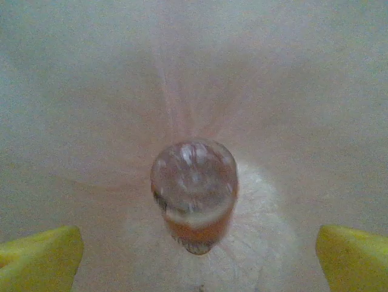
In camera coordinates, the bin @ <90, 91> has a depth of 33.5 cm.
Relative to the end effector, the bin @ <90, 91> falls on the left.
